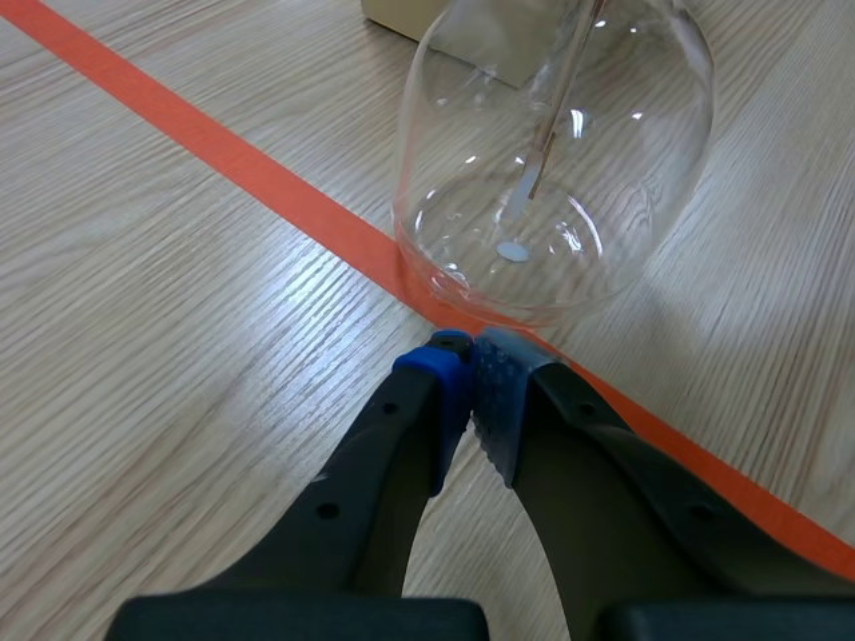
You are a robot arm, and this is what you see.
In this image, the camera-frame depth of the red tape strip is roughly 19.8 cm.
